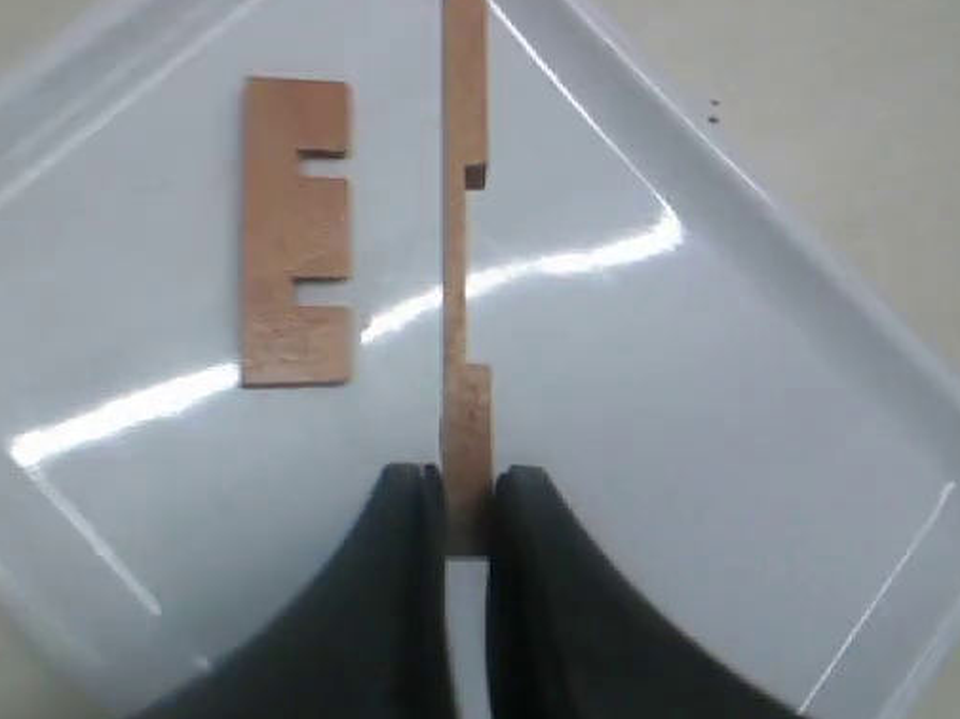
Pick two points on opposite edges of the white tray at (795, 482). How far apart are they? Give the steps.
Real size ~ 19.7 cm
Opposite edges: (129, 706), (707, 144)
Apparent size = sqrt((707 - 129)**2 + (706 - 144)**2) = 806 px
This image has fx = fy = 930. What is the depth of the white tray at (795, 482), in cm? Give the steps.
Distance from the camera = focal length * real size / apparent size = 930 * 19.7 / 806 = 22.7 cm
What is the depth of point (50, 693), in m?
0.195
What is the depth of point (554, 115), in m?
0.249
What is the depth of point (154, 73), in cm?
22.5
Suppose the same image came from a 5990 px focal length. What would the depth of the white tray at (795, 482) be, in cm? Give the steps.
Distance from the camera = focal length * real size / apparent size = 5990 * 19.7 / 806 = 146.4 cm
